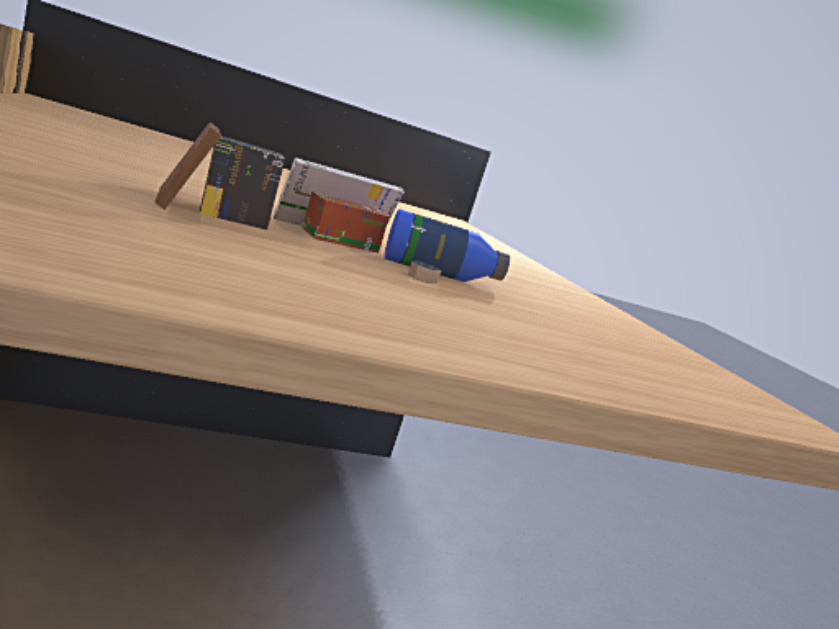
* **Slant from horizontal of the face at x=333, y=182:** 71°
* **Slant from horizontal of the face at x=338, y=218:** 90°
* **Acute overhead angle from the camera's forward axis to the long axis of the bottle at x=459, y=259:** 80°
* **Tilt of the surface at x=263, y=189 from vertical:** 0°
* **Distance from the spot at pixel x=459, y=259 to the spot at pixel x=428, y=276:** 5.2 centimetres
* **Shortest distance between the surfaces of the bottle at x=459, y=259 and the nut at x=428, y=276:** 1.2 centimetres
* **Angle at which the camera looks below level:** 13°
